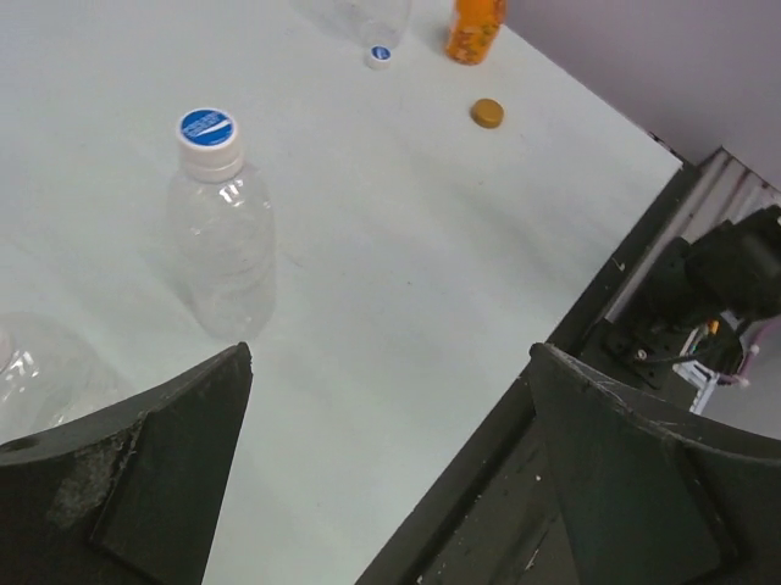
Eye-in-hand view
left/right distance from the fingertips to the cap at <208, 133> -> left: 8.9 centimetres
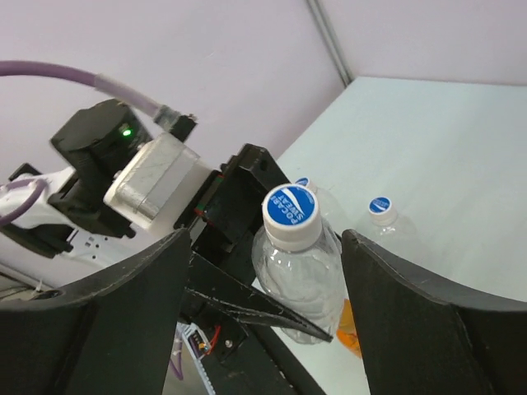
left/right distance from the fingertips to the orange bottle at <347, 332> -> right: 10.9 centimetres
